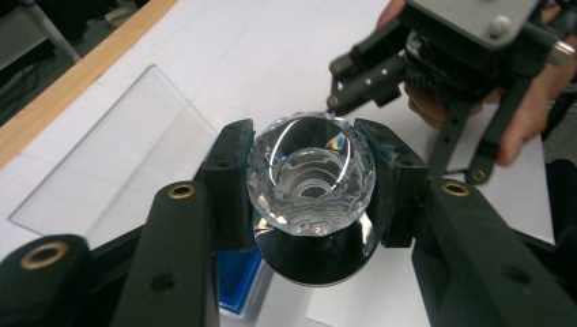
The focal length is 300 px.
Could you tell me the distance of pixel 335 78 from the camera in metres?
0.18

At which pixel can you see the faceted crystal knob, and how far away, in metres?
[310, 175], 0.093 metres

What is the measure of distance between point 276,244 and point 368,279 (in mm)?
128

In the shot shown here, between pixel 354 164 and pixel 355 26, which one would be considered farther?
pixel 355 26

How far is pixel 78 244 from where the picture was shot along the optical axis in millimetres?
60

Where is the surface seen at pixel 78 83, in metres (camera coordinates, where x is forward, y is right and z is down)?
(0.415, -0.298, -0.114)

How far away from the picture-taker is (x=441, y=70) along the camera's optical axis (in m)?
0.15

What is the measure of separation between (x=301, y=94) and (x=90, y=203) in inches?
8.55

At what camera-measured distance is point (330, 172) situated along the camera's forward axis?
3.67 inches

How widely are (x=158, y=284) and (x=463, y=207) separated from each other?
0.07 metres

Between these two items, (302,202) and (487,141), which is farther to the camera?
(487,141)

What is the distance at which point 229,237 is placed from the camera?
0.278 feet

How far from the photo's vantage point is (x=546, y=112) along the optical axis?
0.15 m

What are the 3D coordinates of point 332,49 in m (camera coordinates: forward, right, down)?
(0.360, 0.054, -0.140)

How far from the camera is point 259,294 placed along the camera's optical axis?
20.7 centimetres

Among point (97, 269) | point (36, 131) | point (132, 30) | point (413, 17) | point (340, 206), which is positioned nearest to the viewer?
point (97, 269)

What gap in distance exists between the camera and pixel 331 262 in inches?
3.99

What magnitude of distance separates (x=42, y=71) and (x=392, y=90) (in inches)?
81.89
